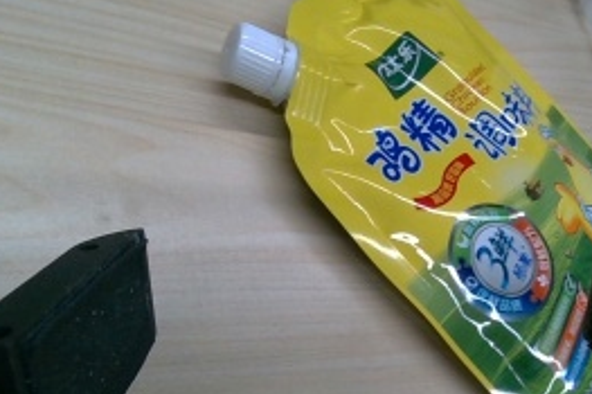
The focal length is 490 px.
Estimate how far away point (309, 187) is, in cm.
17.7
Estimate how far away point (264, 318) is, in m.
0.152
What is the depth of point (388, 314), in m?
0.170
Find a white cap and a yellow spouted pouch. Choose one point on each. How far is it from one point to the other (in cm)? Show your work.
White cap: pixel (259, 55), depth ~ 16.2 cm
Yellow spouted pouch: pixel (471, 192), depth ~ 17.8 cm
Difference across the image ~ 8.6 cm
Depth difference = 17.8 - 16.2 = 1.6 cm
Distance = sqrt(difference across the image**2 + depth difference**2) = sqrt(8.6**2 + 1.6**2) = 8.7 cm
